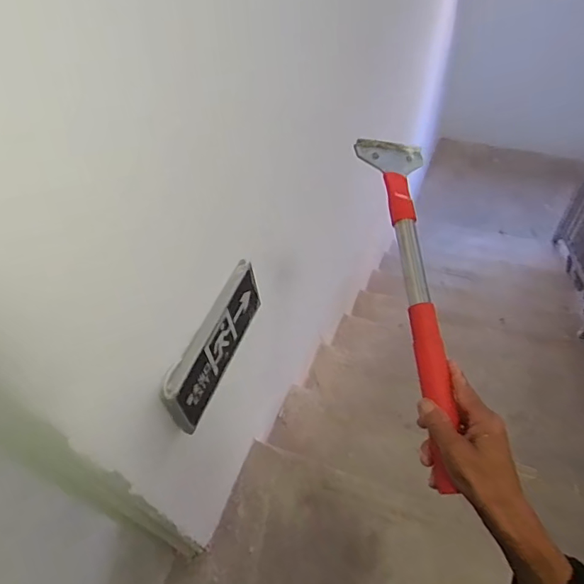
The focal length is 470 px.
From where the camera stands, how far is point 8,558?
4.429ft

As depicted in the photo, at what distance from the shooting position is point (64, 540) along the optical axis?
1362 millimetres

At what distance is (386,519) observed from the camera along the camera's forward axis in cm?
116.4

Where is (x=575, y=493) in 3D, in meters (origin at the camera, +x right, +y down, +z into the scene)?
(0.754, 0.535, 1.253)

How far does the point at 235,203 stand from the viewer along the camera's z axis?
1.525 metres

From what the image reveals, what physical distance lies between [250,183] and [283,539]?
103.4cm

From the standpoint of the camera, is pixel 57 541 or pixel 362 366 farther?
pixel 362 366

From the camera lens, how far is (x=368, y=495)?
3.916 ft

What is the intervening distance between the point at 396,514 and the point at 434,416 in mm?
881

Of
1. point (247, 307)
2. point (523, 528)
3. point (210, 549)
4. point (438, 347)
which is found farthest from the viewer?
point (210, 549)

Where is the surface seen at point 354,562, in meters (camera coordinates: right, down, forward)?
(0.144, 0.627, 1.094)

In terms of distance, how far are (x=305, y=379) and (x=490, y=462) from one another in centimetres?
127.5

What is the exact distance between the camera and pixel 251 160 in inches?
58.61

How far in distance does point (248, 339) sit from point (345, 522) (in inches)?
22.98

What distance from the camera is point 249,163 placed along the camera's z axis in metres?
1.494

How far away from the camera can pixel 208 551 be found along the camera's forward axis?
115.0 cm

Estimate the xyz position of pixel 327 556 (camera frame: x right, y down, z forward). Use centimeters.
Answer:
(8.3, 62.7, 112.1)

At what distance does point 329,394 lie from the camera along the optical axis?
1.673m

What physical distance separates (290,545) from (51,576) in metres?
0.733

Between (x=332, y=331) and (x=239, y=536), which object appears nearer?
(x=239, y=536)

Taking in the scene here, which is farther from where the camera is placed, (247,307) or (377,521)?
(377,521)

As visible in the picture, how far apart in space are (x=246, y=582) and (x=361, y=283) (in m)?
1.379

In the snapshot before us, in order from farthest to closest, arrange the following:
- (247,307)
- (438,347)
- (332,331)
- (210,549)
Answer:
(332,331) → (210,549) → (247,307) → (438,347)
